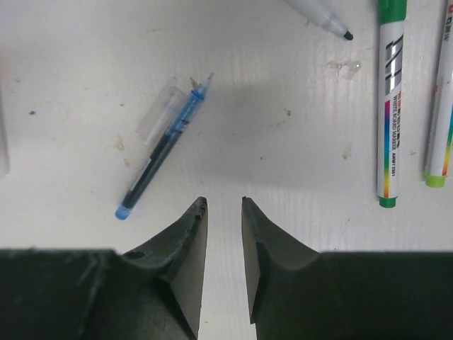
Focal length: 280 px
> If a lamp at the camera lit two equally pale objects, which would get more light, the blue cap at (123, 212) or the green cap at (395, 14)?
the green cap
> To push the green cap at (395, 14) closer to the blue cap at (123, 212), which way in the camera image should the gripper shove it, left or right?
left
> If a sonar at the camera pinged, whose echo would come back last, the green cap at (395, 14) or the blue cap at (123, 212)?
the blue cap
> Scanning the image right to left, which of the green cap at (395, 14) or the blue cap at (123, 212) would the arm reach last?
the blue cap
